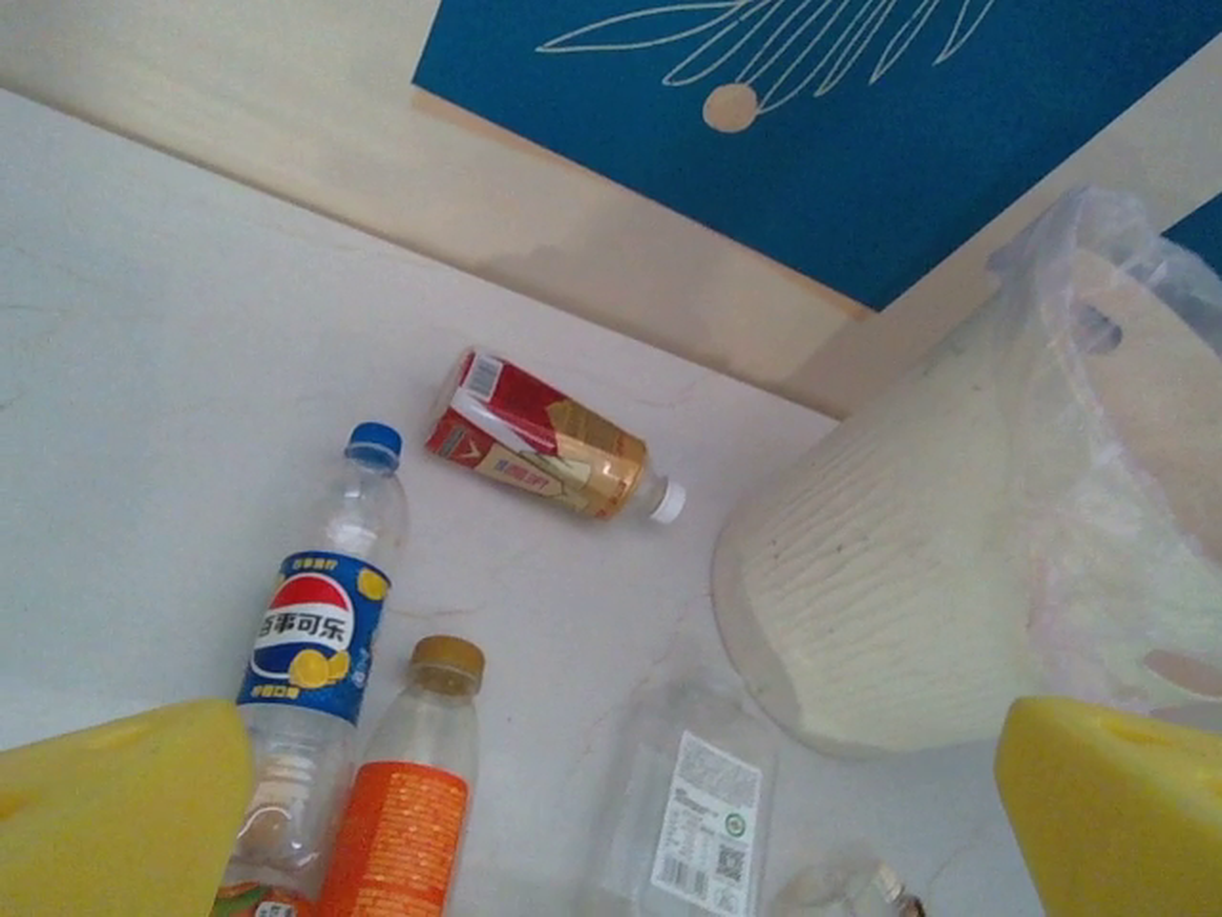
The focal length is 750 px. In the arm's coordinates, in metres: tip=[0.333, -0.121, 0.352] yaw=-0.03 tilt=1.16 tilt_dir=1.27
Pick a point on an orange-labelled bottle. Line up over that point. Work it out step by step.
Orange-labelled bottle: at (405, 814)
Where the gripper would land: below the image
Error right in the image ≈ 0.054 m
Error up in the image ≈ 0.043 m
Image right, in the arm's axes = (cos(yaw), sin(yaw)) = (cos(-0.03), sin(-0.03)) = (1.000, -0.030)
Image up, in the arm's axes = (-sin(yaw), cos(yaw)) = (0.030, 1.000)
Move = error right × image right + error up × image up = 0.054 × (1.000, -0.030) + 0.043 × (0.030, 1.000) = (0.055, 0.041) m
Target = tip + move = (0.333, -0.121) + (0.055, 0.041) = (0.388, -0.080) m
Distance to move = √(0.055² + 0.041²) = 0.069 m
Already lined up (within 0.02 m)? 0.069 ≥ 0.02, so no
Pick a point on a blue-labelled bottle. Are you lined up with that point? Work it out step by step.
Blue-labelled bottle: at (321, 640)
Where the gripper would land: below the image
Error right in the image ≈ 0.002 m
Error up in the image ≈ 0.112 m
Image right, in the arm's axes = (cos(yaw), sin(yaw)) = (cos(-0.03), sin(-0.03)) = (1.000, -0.030)
Image up, in the arm's axes = (-sin(yaw), cos(yaw)) = (0.030, 1.000)
Move = error right × image right + error up × image up = 0.002 × (1.000, -0.030) + 0.112 × (0.030, 1.000) = (0.005, 0.112) m
Target = tip + move = (0.333, -0.121) + (0.005, 0.112) = (0.338, -0.009) m
Distance to move = √(0.005² + 0.112²) = 0.112 m
Lined up (within 0.02 m)? 0.112 ≥ 0.02, so no
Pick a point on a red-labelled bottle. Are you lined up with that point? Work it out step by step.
Red-labelled bottle: at (545, 444)
Where the gripper would land: below the image
Error right in the image ≈ 0.106 m
Error up in the image ≈ 0.263 m
Image right, in the arm's axes = (cos(yaw), sin(yaw)) = (cos(-0.03), sin(-0.03)) = (1.000, -0.030)
Image up, in the arm's axes = (-sin(yaw), cos(yaw)) = (0.030, 1.000)
Move = error right × image right + error up × image up = 0.106 × (1.000, -0.030) + 0.263 × (0.030, 1.000) = (0.114, 0.260) m
Target = tip + move = (0.333, -0.121) + (0.114, 0.260) = (0.447, 0.139) m
Distance to move = √(0.114² + 0.260²) = 0.284 m
Lined up (within 0.02 m)? 0.284 ≥ 0.02, so no
